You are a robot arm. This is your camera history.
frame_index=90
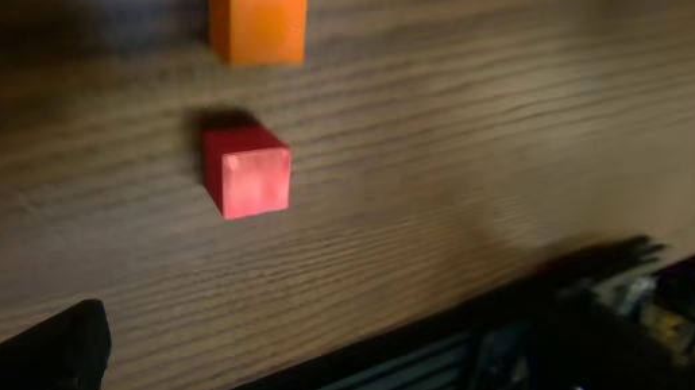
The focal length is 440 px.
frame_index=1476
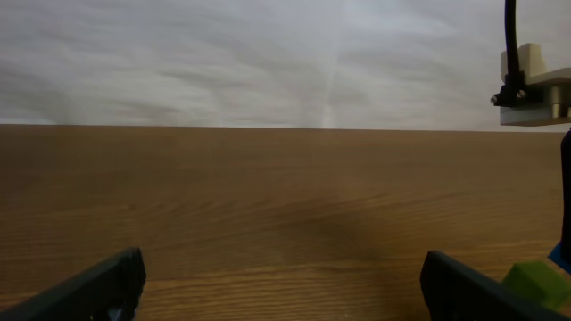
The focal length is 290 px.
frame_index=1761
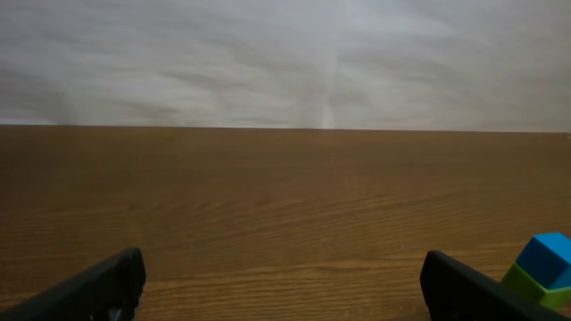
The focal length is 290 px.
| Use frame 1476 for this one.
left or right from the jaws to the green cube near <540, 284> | right |
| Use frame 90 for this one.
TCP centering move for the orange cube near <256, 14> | left by 21 mm, up by 57 mm |
